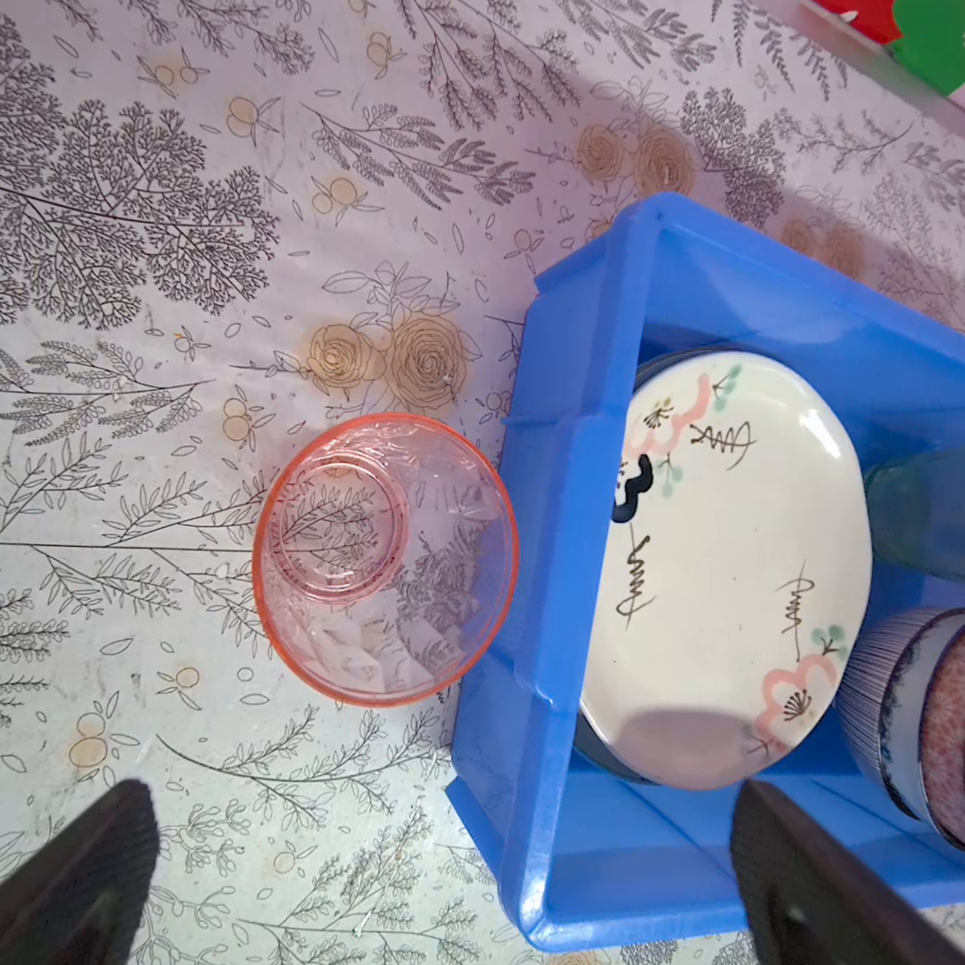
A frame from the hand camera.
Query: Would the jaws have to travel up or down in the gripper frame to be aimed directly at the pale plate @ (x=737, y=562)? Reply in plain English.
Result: To aim directly at the pale plate @ (x=737, y=562), the end effector must shift, in its own frame, down.
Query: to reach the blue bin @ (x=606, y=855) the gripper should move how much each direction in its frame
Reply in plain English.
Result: Seen from the gripper's frame, the fingertips reach the blue bin @ (x=606, y=855) by moving 0.066 meters right, 0.150 meters down and 0.089 meters forward.
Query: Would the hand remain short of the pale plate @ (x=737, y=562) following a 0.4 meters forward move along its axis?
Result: No.
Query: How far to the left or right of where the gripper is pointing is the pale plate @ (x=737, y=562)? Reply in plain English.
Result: With respect to the gripper tips, the lateral displacement of the pale plate @ (x=737, y=562) is 0.155 meters right.
